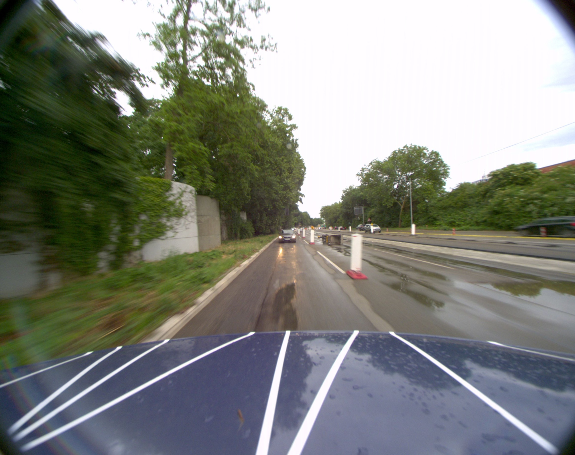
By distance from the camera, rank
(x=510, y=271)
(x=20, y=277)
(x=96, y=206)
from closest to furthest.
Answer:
(x=96, y=206)
(x=20, y=277)
(x=510, y=271)

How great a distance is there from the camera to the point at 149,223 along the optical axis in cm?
968

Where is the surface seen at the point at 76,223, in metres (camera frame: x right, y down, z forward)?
(-7.95, -0.23, 7.57)

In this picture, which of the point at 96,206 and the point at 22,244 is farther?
the point at 22,244

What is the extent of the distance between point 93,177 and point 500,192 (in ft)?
112

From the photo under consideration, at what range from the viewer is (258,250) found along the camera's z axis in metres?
13.9

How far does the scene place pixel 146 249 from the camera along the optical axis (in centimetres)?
967

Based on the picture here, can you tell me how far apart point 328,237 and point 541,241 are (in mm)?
13185

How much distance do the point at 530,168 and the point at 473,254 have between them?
88.6 feet

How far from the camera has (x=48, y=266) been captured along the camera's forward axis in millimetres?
4888

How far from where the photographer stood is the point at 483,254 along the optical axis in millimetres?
9296

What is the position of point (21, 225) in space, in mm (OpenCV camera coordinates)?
(-6170, -95, 4663)

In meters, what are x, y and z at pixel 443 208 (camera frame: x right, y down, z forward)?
(27.04, -3.71, 35.35)

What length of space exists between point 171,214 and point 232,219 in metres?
14.1

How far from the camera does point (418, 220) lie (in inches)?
1551

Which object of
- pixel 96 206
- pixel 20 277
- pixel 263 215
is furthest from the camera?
pixel 263 215

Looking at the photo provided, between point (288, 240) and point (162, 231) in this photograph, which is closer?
point (162, 231)

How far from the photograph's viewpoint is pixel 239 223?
2565 centimetres

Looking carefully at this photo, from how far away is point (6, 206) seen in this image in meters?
4.55

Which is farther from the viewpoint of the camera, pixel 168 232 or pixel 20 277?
pixel 168 232

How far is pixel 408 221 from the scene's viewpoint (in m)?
42.4

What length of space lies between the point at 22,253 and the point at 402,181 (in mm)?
53888

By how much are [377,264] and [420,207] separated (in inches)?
1451
